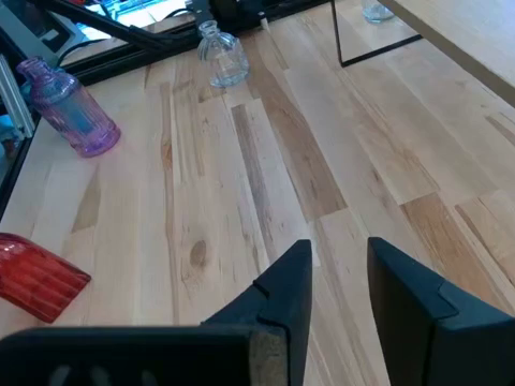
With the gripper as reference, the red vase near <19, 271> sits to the left.
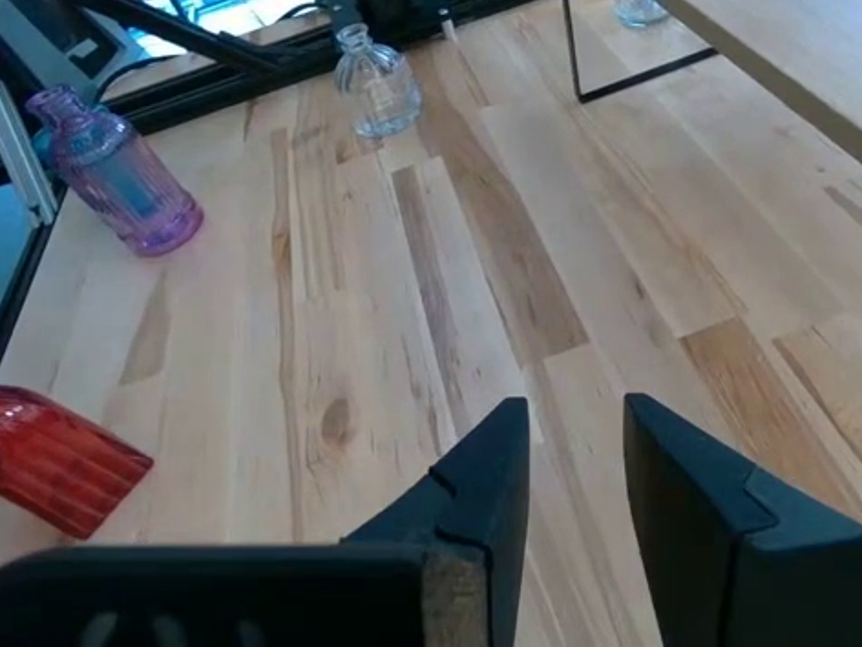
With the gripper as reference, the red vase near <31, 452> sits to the left.
